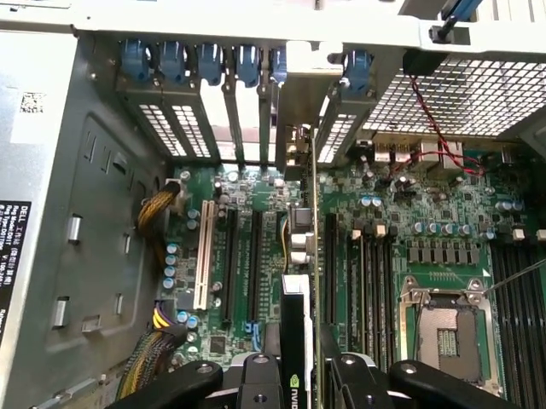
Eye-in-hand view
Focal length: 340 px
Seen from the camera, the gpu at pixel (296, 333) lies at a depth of eleven centimetres.
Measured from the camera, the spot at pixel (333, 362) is ten centimetres away.
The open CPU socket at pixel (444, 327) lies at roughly twenty-seven centimetres from the camera.
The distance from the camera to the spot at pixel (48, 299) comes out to fourteen centimetres.
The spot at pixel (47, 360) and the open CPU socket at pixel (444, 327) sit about twenty-seven centimetres from each other.
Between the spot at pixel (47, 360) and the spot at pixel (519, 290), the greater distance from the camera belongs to the spot at pixel (519, 290).
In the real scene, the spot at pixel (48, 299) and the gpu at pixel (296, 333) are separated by eleven centimetres, point to point.
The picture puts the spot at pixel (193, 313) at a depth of twenty-six centimetres.
